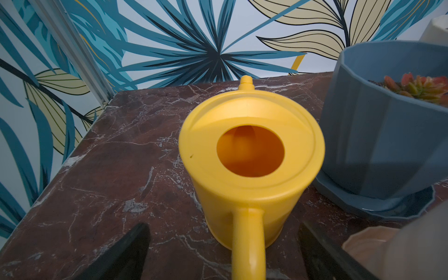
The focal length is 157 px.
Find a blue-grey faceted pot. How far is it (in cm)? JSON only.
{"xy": [388, 135], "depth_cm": 12.0}
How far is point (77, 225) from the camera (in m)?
0.189
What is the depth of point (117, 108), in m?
0.351
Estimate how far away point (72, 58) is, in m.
0.344
